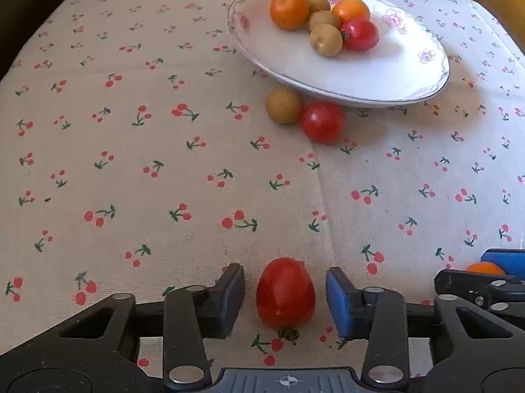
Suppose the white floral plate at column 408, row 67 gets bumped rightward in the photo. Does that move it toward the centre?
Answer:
no
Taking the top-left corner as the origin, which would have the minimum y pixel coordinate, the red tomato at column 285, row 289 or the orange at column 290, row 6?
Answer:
the orange
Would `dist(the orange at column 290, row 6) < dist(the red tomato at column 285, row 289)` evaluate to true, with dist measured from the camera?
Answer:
no
